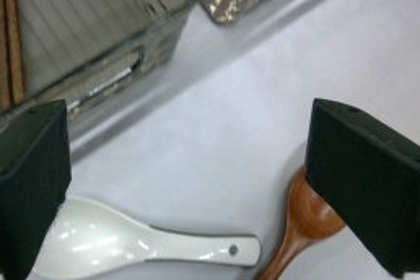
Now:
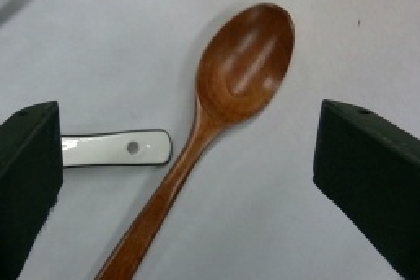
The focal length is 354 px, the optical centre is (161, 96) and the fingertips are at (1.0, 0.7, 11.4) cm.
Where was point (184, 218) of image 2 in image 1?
out of view
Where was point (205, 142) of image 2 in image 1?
[291, 253]
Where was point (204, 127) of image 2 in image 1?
[291, 238]
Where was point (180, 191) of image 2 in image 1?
out of view
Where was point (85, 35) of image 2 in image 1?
[198, 143]
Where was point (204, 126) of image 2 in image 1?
[291, 237]
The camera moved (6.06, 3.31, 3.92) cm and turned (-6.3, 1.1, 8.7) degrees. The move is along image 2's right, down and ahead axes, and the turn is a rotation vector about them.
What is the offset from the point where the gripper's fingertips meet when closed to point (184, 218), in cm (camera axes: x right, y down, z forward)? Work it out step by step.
Match in image 1: out of view, so can't triangulate
Estimated depth ~ 17.1 cm
Right of the camera = (x - centre x) * depth / focal length = (184 - 161) * 17.1 / 354 = 1.1 cm
Down from the camera = (y - centre y) * depth / focal length = (218 - 96) * 17.1 / 354 = 5.9 cm
From the fingertips = (right, down, depth) - fingertips = (1.1, 5.9, 17.1) - (1.0, 0.7, 11.4) = (0.1, 5.2, 5.7) cm
Would the fingertips close on that exact spot? no
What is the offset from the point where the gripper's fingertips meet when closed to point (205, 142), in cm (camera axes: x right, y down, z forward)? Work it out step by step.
Match in image 1: (291, 253)
Lens distortion: small
With the camera's turn undone = (291, 253) rotated by (6.3, -1.1, -8.7) degrees = (297, 188)
Parallax in x = 297 - 205 = 92 px
Pixels from centre = 297 - 161 = 136 px
Depth = (focal length * move right - pixels from centre * move ahead) / parallax = (354 * 6.06 - 136 * 3.92) / 92 = (2145.24 - 533.12) / 92 = 1612.12 / 92 = 17.5 cm
Right of the camera = (x - centre x) * depth / focal length = (205 - 161) * 17.5 / 354 = 2.2 cm
Down from the camera = (y - centre y) * depth / focal length = (142 - 96) * 17.5 / 354 = 2.3 cm
From the fingertips = (right, down, depth) - fingertips = (2.2, 2.3, 17.5) - (1.0, 0.7, 11.4) = (1.2, 1.6, 6.1) cm
Would the fingertips close on that exact spot? no
